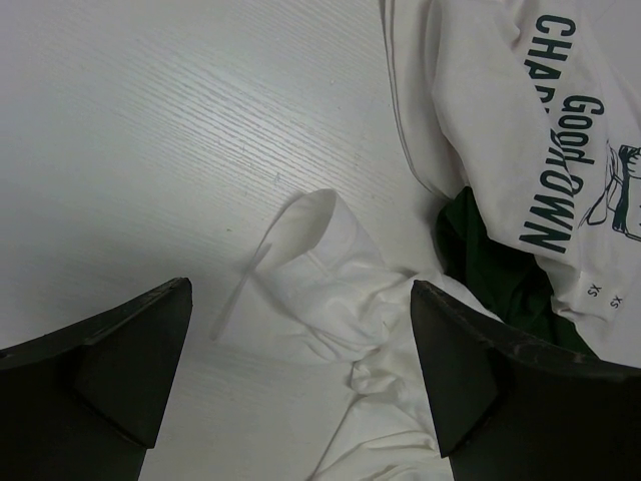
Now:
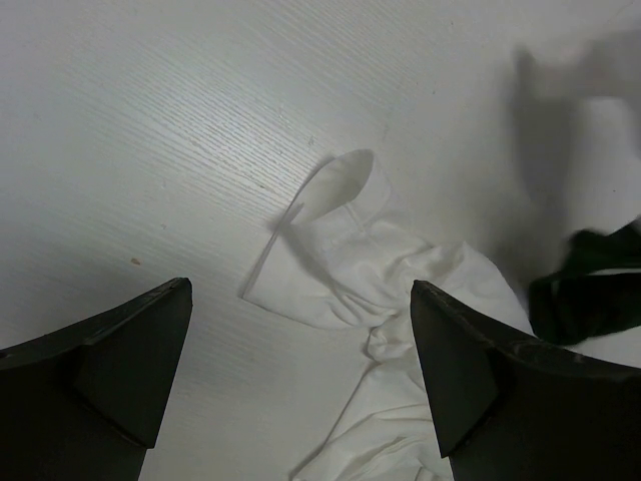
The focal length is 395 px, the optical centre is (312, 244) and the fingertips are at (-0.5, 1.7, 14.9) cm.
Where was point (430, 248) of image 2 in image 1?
[404, 280]
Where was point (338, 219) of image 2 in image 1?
[300, 268]
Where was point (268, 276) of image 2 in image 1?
[240, 317]
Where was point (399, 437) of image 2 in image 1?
[390, 466]
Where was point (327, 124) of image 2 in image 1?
[292, 161]
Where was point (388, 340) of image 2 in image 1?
[371, 372]
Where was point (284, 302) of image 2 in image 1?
[259, 342]
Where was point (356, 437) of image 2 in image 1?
[345, 468]
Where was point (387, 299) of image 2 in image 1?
[362, 337]
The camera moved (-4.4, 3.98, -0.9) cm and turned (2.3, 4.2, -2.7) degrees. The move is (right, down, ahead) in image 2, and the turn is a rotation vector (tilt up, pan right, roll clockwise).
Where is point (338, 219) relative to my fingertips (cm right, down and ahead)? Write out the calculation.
Same point in image 1: (300, 268)
Lens distortion: small
With the camera's turn undone = (300, 268) rotated by (-2.3, -4.2, 2.7) degrees = (269, 283)
Parallax in x = 269 - 338 = -69 px
Pixels from centre = 269 - 312 = -43 px
Depth = (focal length * move right - pixels from centre * move ahead) / parallax = (395 * (-4.4) - (-43) * (-0.9)) / (-69) = (-1738 - 38.7) / (-69) = -1776.7 / (-69) = 25.7 cm
Right of the camera = (x - centre x) * depth / focal length = (338 - 312) * 25.7 / 395 = 1.7 cm
Down from the camera = (y - centre y) * depth / focal length = (219 - 244) * 25.7 / 395 = -1.6 cm
Offset = (right, down, depth) - fingertips = (1.7, -1.6, 25.7) - (-0.5, 1.7, 14.9) = (2.2, -3.3, 10.8) cm
Between the fingers? no
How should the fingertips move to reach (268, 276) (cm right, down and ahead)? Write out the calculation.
Same point in image 1: (240, 317)
Lens distortion: small
With the camera's turn undone = (240, 317) rotated by (-2.3, -4.2, 2.7) degrees = (205, 331)
Parallax in x = 205 - 268 = -63 px
Pixels from centre = 205 - 312 = -107 px
Depth = (focal length * move right - pixels from centre * move ahead) / parallax = (395 * (-4.4) - (-107) * (-0.9)) / (-63) = (-1738 - 96.3) / (-63) = -1834.3 / (-63) = 29.1 cm
Right of the camera = (x - centre x) * depth / focal length = (268 - 312) * 29.1 / 395 = -3.2 cm
Down from the camera = (y - centre y) * depth / focal length = (276 - 244) * 29.1 / 395 = 2.4 cm
Offset = (right, down, depth) - fingertips = (-3.2, 2.4, 29.1) - (-0.5, 1.7, 14.9) = (-2.7, 0.7, 14.2) cm
Between the fingers? no
